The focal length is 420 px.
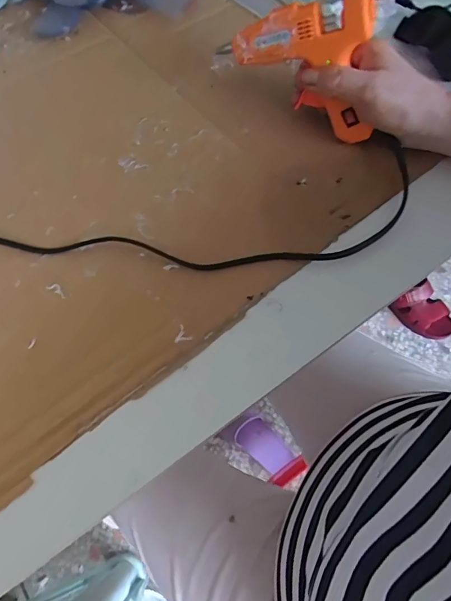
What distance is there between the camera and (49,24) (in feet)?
1.394

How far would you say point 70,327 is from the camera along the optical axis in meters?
0.295

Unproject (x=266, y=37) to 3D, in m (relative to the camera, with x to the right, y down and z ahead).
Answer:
(0.034, -0.217, 0.333)

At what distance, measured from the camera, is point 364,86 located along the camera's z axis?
30.8 centimetres

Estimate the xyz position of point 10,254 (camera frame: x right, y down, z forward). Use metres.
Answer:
(-0.164, -0.035, 0.313)

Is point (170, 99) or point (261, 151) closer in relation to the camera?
point (261, 151)

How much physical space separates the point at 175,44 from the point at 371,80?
0.222 metres

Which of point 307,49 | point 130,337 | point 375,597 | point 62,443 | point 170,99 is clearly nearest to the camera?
point 375,597

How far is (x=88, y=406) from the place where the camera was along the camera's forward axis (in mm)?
276

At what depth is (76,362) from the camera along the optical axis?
28.6 cm

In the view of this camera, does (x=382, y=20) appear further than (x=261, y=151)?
Yes

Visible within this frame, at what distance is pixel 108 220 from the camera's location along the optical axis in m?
0.328

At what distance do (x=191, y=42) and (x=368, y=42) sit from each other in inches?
7.49

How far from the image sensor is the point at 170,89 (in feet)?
1.321

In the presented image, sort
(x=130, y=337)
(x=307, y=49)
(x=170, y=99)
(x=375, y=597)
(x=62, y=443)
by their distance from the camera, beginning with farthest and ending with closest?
1. (x=170, y=99)
2. (x=307, y=49)
3. (x=130, y=337)
4. (x=62, y=443)
5. (x=375, y=597)

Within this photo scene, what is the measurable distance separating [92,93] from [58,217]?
16.7 centimetres

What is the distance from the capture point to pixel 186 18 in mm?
447

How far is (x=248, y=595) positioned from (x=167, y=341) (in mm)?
277

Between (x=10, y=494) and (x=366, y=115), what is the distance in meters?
0.366

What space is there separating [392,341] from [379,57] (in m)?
0.921

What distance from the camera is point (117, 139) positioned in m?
0.369

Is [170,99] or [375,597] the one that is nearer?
[375,597]

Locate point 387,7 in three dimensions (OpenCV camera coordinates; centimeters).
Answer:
(16.6, -30.2, 41.8)
